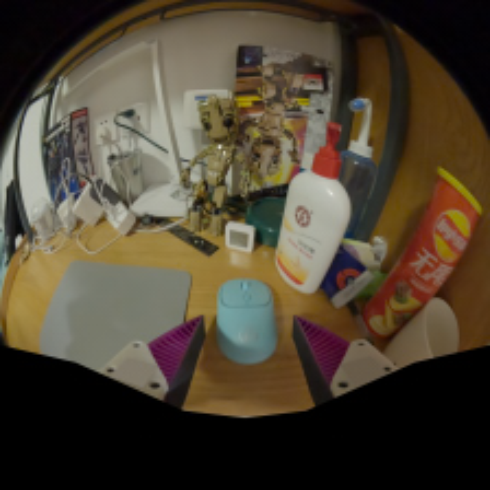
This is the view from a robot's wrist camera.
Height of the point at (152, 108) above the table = 227 millimeters
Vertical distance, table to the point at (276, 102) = 225 millimeters
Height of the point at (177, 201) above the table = 22 millimeters
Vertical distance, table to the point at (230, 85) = 265 millimeters
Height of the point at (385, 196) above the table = 117 millimeters
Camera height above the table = 205 millimeters
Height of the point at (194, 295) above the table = 0 millimeters
